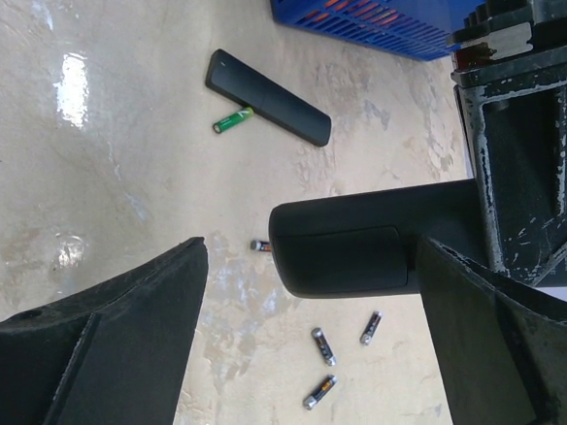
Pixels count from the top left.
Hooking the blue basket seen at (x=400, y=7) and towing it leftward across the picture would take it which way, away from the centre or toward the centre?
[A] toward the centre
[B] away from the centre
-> A
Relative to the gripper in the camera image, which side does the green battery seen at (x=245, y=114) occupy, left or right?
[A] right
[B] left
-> B
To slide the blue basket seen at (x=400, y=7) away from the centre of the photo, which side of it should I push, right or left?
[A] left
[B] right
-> A
